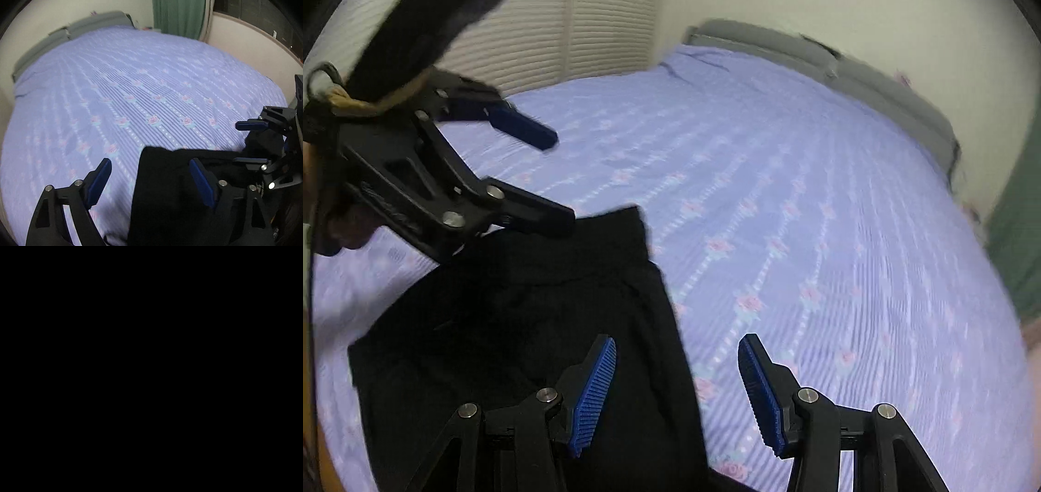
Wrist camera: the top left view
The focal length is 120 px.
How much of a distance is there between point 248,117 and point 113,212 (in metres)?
0.393

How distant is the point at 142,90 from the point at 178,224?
0.300 m

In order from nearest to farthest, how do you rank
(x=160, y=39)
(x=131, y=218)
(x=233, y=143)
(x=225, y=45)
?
(x=131, y=218) < (x=233, y=143) < (x=160, y=39) < (x=225, y=45)

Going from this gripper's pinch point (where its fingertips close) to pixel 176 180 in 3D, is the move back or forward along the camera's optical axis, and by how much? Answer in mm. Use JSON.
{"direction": "forward", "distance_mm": 38}

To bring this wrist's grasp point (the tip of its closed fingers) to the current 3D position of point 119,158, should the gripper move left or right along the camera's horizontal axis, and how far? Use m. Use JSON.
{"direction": "left", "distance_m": 0.054}

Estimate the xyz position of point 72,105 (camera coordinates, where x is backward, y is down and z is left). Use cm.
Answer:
(-28.4, -7.2, 23.2)

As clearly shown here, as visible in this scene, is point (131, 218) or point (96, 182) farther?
point (131, 218)

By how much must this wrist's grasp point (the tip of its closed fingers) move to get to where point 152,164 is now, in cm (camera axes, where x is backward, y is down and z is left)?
(-5.6, 2.4, -0.3)

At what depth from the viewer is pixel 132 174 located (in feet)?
0.601

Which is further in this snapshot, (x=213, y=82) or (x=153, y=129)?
(x=213, y=82)

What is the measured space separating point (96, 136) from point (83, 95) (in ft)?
0.539

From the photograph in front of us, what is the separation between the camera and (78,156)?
0.654 ft

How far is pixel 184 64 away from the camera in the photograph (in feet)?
1.277

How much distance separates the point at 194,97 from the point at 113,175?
258 mm

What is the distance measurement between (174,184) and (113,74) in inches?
14.40

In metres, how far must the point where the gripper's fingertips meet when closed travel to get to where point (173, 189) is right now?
0.074

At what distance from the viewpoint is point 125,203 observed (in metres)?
0.156

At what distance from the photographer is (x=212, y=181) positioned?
0.072 m

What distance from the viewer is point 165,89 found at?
29.5cm

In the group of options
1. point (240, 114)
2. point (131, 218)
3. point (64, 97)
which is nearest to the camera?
point (131, 218)

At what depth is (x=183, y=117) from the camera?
0.241 metres

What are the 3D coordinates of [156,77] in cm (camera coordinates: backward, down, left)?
(-32.9, -15.7, -1.8)

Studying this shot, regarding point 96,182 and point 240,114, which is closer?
point 96,182

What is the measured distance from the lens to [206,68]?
14.93 inches

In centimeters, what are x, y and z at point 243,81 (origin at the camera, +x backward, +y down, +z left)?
(-35.4, -20.8, -40.2)

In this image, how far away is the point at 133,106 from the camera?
26.4 cm

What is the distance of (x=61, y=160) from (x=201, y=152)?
0.940ft
